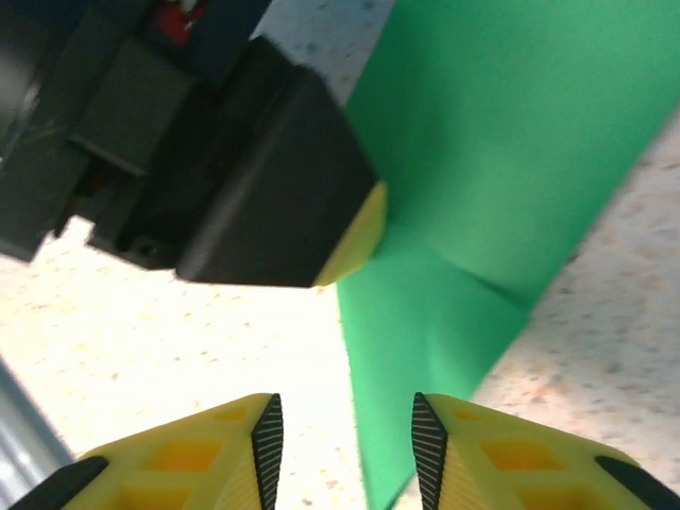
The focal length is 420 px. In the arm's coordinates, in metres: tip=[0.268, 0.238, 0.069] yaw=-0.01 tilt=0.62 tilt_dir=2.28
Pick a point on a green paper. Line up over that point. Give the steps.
Green paper: at (502, 116)
Going straight down, the gripper lands at: (420, 354)
Error right in the picture ~ 0.028 m
Error up in the picture ~ 0.081 m
Picture right, in the arm's axes = (cos(yaw), sin(yaw)) = (cos(-0.01), sin(-0.01)) = (1.000, -0.010)
Picture up, in the arm's axes = (-sin(yaw), cos(yaw)) = (0.010, 1.000)
Move = error right * picture right + error up * picture up = 0.028 * (1.000, -0.010) + 0.081 * (0.010, 1.000) = (0.029, 0.081) m
Goal = tip + move = (0.268, 0.238) + (0.029, 0.081) = (0.297, 0.319) m
Distance to move = sqrt(0.029**2 + 0.081**2) = 0.086 m
Already lined up (within 0.02 m)? 0.086 >= 0.02, so no
